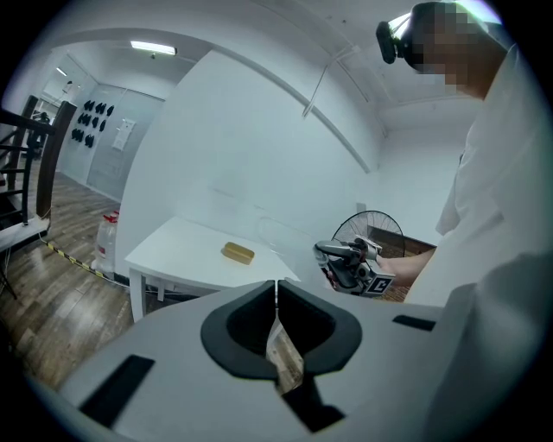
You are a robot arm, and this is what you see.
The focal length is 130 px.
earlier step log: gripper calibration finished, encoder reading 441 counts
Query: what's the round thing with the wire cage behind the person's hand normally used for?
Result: it looks like a fan, which is used to move air and cool a room.
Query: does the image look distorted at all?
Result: yes, it has a strong fisheye look with curved lines and dark corners.
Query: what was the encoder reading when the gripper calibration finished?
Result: it was 441 counts.
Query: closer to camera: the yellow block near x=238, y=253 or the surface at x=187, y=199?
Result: yellow block near x=238, y=253
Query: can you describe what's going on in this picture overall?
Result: it's a wide view of a white-walled room with a white table that has a small tan-yellow item on it. a person in a white top stands on the right holding a handheld device, and black gripper fingers are in the foreground. on the left there's a wooden floor and a doorway into another area.
